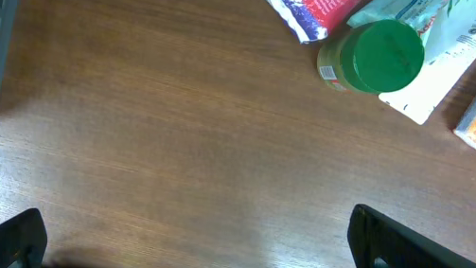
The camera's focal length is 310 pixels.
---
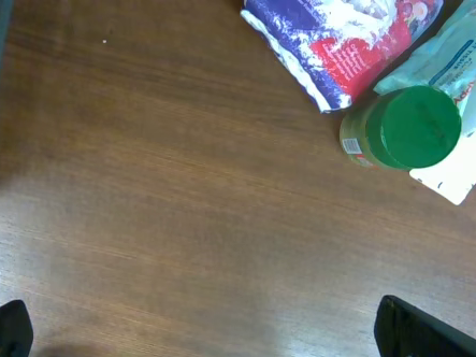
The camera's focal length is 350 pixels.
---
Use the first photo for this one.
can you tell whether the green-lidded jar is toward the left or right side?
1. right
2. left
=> 1. right
